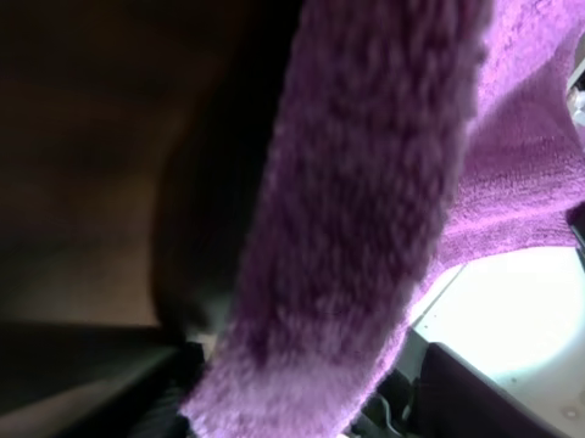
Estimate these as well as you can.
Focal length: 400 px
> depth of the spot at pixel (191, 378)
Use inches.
About 3.2 in
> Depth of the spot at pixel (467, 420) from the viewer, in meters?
About 0.060 m
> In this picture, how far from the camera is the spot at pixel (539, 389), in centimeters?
About 282.1 cm
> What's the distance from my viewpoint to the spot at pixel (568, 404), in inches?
About 107.6 in
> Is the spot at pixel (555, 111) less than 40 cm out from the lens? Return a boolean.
True
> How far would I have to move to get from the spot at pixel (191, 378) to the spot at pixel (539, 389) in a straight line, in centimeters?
About 351.9 cm
